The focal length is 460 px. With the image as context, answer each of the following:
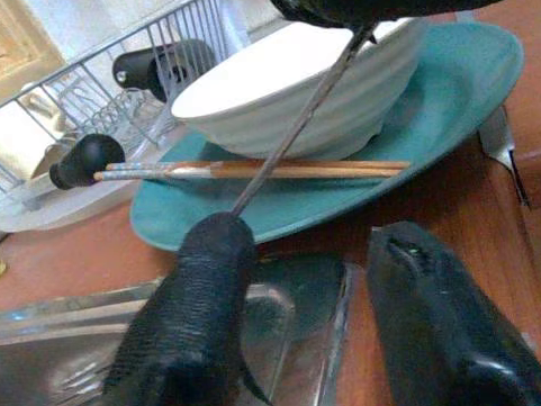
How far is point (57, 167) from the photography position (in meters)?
0.429

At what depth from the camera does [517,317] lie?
0.145 metres

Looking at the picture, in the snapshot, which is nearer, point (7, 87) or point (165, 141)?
point (165, 141)

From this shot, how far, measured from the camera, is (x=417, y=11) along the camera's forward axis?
3.12 inches

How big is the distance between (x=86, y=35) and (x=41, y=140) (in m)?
0.348

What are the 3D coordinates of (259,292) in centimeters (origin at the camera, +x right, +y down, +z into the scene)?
(-0.5, 4.1, 20.4)

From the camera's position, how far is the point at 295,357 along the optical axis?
0.540 feet

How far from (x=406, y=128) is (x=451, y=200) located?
0.222 feet

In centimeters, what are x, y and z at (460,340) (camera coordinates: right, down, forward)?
(2.6, 1.9, 6.2)

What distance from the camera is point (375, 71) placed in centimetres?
20.7

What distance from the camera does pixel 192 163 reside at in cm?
28.4

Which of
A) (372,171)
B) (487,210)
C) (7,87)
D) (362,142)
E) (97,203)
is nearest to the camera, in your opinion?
(487,210)

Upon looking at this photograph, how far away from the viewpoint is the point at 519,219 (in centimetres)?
18.3

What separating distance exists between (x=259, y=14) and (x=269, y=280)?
66.6 cm

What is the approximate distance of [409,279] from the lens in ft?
0.251

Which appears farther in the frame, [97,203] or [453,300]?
[97,203]

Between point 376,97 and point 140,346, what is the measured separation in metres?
0.189

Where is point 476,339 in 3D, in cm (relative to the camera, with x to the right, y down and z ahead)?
(2.8, 1.9, 6.2)

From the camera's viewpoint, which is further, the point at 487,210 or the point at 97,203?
the point at 97,203

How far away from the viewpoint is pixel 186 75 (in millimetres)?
546

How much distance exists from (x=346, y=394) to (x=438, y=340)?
0.311 feet

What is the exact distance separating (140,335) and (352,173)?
0.175 meters

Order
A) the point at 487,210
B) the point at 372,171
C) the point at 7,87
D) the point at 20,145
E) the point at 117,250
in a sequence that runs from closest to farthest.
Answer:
the point at 487,210, the point at 372,171, the point at 117,250, the point at 20,145, the point at 7,87
